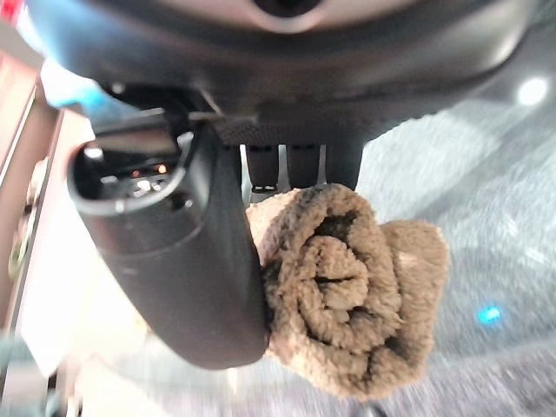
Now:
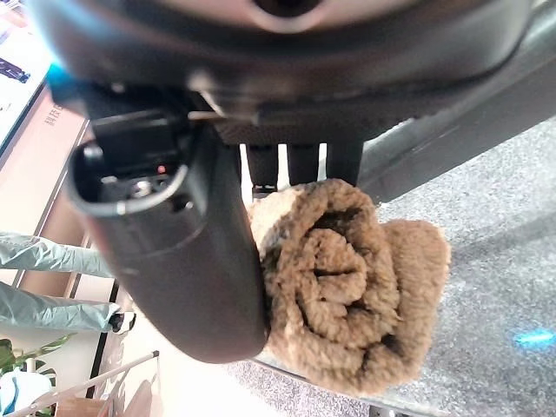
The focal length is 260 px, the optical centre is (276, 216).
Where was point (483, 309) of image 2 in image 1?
hidden
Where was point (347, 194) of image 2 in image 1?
moved
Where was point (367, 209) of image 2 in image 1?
moved
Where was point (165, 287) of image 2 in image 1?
on the gripper
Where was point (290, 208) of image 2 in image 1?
moved
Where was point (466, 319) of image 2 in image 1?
hidden
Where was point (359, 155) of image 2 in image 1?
on the gripper
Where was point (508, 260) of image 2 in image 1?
hidden
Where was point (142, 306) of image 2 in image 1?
on the gripper
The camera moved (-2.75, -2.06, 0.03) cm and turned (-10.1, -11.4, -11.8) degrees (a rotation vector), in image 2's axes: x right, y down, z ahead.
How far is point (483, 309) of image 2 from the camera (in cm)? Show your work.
In image 1: hidden, so can't triangulate
Depth ~ 40.4 cm
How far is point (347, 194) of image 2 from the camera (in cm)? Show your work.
In image 1: it moved, so can't triangulate
Depth ~ 7.5 cm
